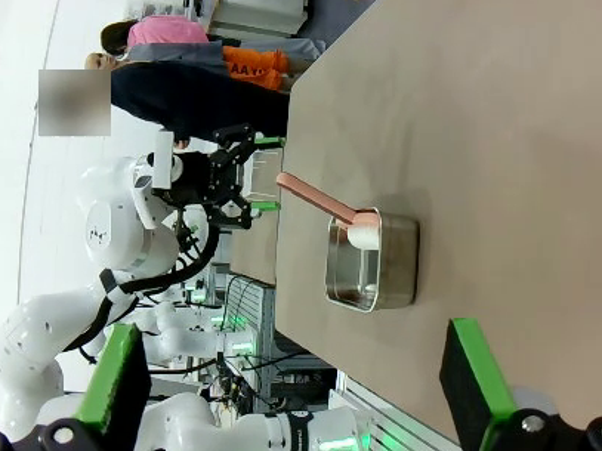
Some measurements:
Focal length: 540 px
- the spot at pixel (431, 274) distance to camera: 23.8 in
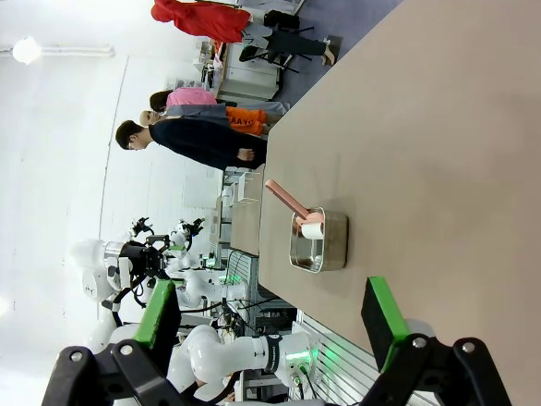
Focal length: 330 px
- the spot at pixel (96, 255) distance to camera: 32.4 in
